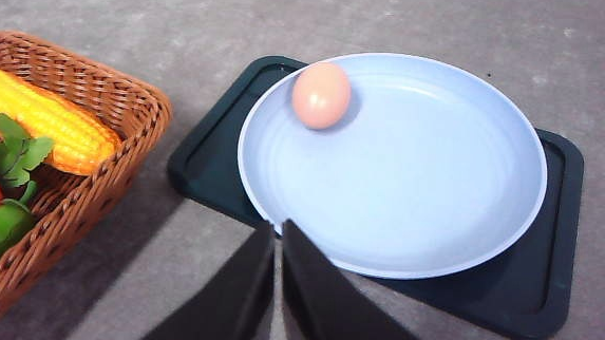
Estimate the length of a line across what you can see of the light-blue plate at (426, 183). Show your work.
Real span ≈ 19.2 cm
Opposite edges: (239, 166), (545, 166)
Apparent span = 545 - 239 = 306 px
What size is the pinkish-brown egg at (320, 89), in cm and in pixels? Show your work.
Real span ≈ 5.0 cm
Opposite edges: (320, 62), (320, 128)
Apparent span = 128 - 62 = 66 px
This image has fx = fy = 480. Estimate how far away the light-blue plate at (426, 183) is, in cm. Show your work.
Distance = focal length * real span / apparent span = 480 * 19.2 / 306 = 30.1 cm
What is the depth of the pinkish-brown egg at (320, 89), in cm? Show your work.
Distance = focal length * real span / apparent span = 480 * 5.0 / 66 = 36.4 cm
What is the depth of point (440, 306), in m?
0.27
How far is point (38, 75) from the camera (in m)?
0.37
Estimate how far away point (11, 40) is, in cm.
36.9
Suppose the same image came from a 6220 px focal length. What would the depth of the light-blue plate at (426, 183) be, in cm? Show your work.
Distance = focal length * real span / apparent span = 6220 * 19.2 / 306 = 390.3 cm
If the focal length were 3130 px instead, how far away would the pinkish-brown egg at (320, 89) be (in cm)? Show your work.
Distance = focal length * real span / apparent span = 3130 * 5.0 / 66 = 237.1 cm
